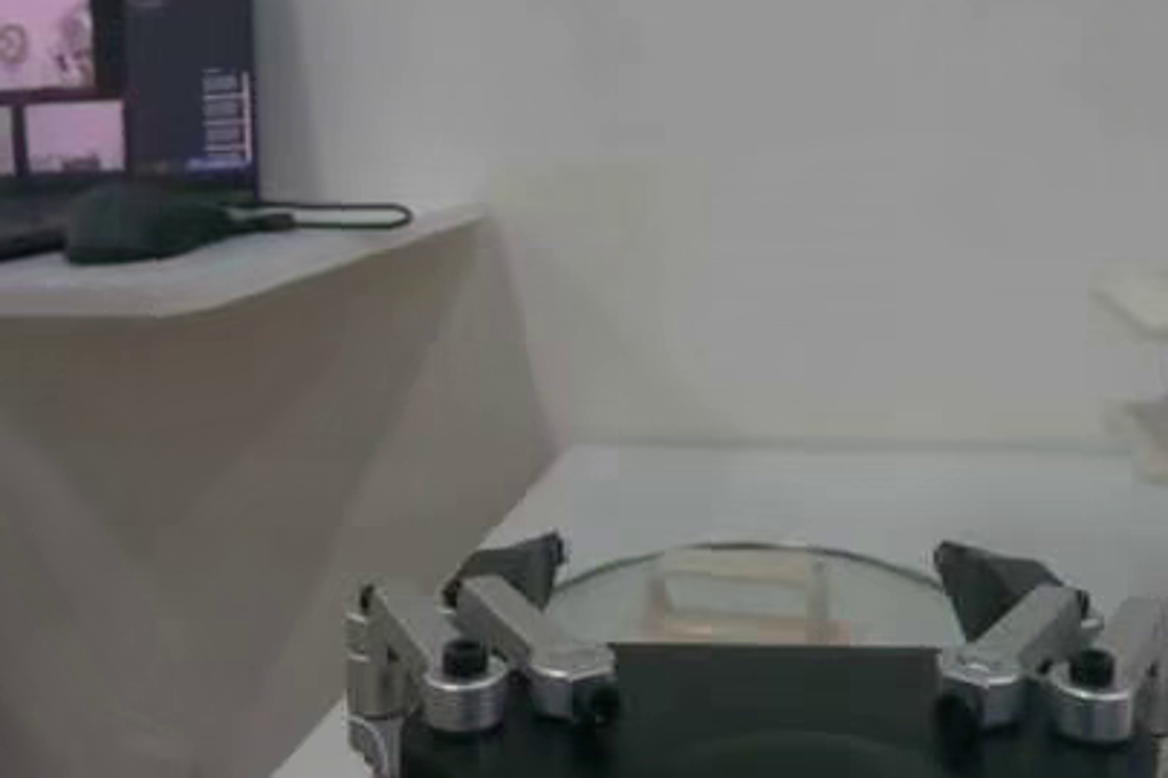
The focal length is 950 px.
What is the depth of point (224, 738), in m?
0.973
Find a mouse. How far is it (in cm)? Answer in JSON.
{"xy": [137, 224], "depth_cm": 53.7}
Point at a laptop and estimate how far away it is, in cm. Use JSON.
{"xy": [70, 36], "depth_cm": 79.0}
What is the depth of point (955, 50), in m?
0.692
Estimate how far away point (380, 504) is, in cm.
87.0
